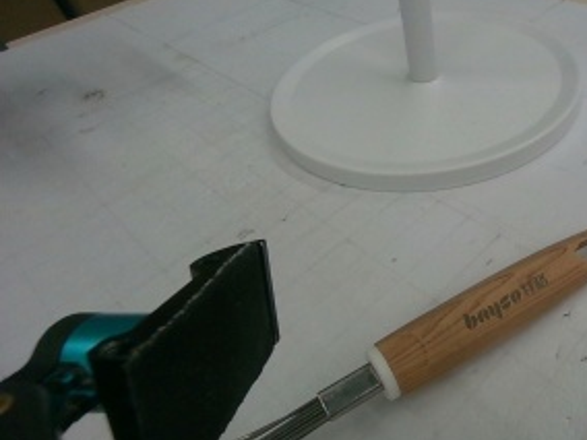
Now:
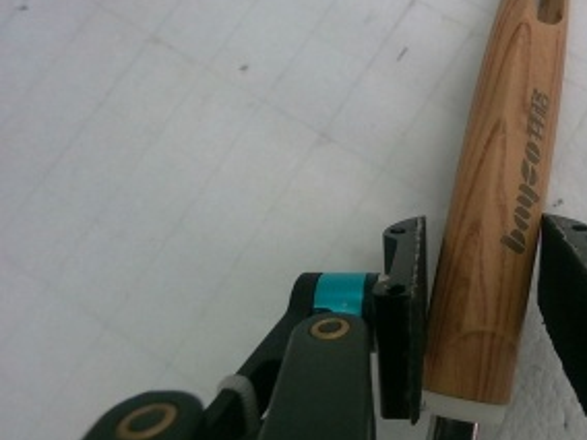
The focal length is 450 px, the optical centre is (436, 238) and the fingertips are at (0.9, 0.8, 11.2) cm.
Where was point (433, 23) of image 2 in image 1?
[509, 248]
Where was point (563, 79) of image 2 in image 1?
out of view
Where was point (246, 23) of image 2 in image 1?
[400, 238]
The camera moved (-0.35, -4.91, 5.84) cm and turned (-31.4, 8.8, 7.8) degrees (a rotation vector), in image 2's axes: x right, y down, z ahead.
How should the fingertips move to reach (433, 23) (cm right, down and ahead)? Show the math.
In image 1: (509, 248)
Lens distortion: small
Corrected for the turn = (509, 248) rotated by (31.4, -8.8, -7.8) degrees = (425, -28)
Disparity in y = -28 - 23 = -51 px
Pixels from centre = -28 - 238 = -266 px
Depth = (focal length * move down - pixels from centre * move ahead) / disparity = (450 * (-4.91) - (-266) * 5.84) / (-51) = (-2209.5 - (-1553.44)) / (-51) = -656.06 / (-51) = 12.9 cm
Right of the camera = (x - centre x) * depth / focal length = (433 - 436) * 12.9 / 450 = -0.1 cm
Down from the camera = (y - centre y) * depth / focal length = (23 - 238) * 12.9 / 450 = -6.2 cm
From the fingertips = (right, down, depth) - fingertips = (-0.1, -6.2, 12.9) - (0.9, 0.8, 11.2) = (-1.0, -7.0, 1.7) cm
Between the fingers? no
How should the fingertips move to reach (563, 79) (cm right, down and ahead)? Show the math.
In image 1: out of view, so can't triangulate
Estimated depth ≈ 11.8 cm
Right of the camera = (x - centre x) * depth / focal length = (563 - 436) * 11.8 / 450 = 3.3 cm
Down from the camera = (y - centre y) * depth / focal length = (79 - 238) * 11.8 / 450 = -4.2 cm
From the fingertips = (right, down, depth) - fingertips = (3.3, -4.2, 11.8) - (0.9, 0.8, 11.2) = (2.4, -5.0, 0.6) cm
Between the fingers? no
